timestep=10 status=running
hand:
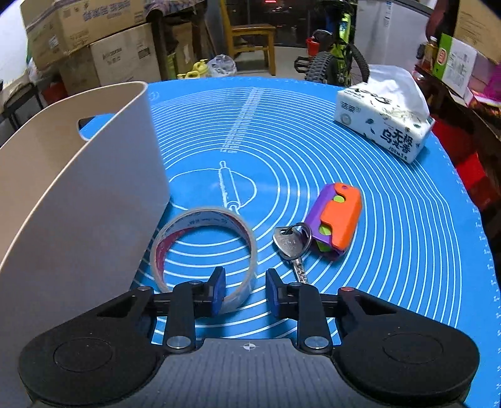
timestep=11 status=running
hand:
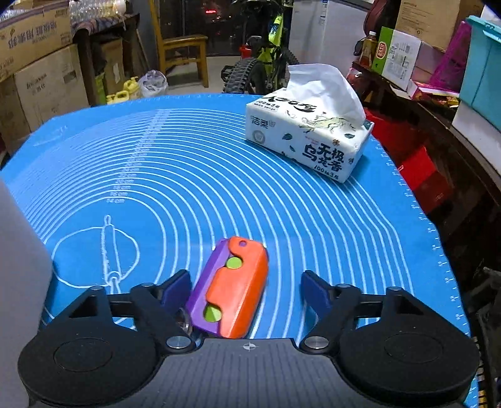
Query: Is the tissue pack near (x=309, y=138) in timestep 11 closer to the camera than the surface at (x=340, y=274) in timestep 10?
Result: nope
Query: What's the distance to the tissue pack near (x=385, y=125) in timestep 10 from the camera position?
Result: 25.3 centimeters
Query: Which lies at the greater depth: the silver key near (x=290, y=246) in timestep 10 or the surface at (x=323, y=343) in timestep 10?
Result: the silver key near (x=290, y=246) in timestep 10
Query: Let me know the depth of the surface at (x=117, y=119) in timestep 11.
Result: 33.7 centimeters
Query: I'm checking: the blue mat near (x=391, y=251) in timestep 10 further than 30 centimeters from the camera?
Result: nope
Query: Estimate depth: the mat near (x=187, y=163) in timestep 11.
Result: 25.5 centimeters
